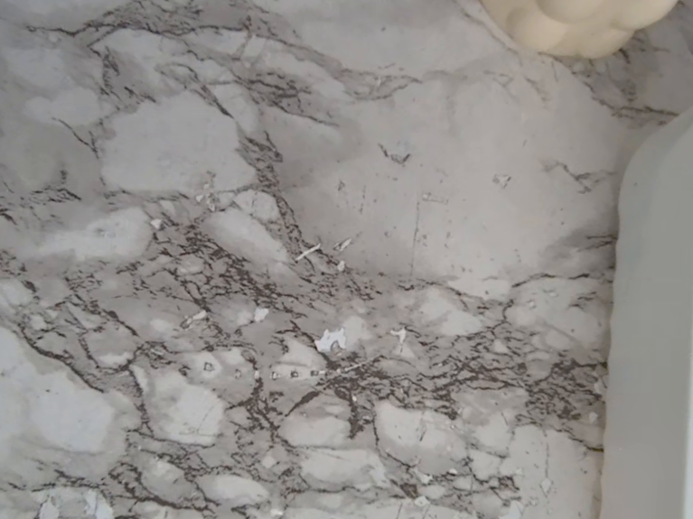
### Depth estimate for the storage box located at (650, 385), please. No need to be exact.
That's 23 centimeters.

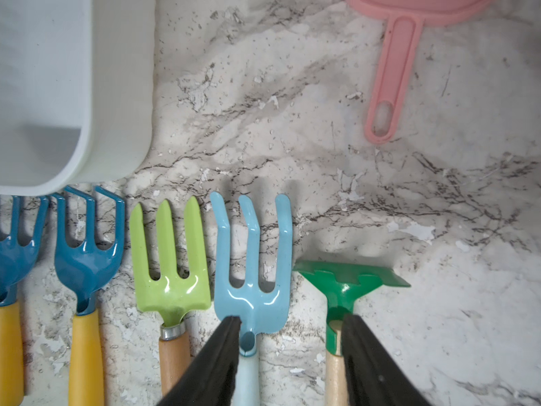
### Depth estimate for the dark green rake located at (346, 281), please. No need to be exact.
That's 16 centimeters.

